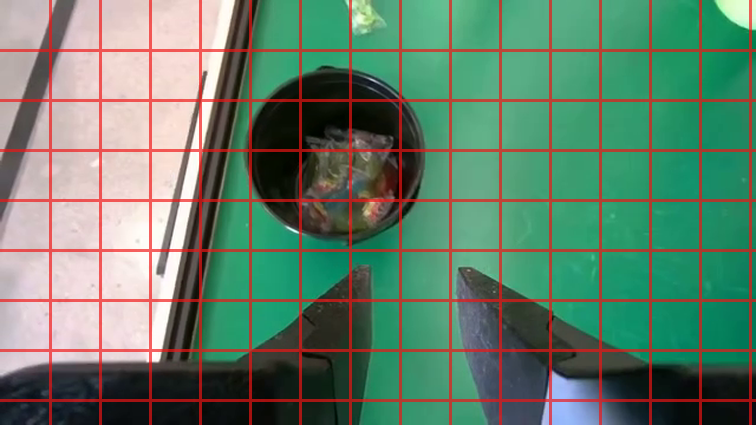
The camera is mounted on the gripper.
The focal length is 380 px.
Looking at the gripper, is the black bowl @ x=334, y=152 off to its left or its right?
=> left
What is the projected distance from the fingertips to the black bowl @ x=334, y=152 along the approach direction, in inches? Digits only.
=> 11.5
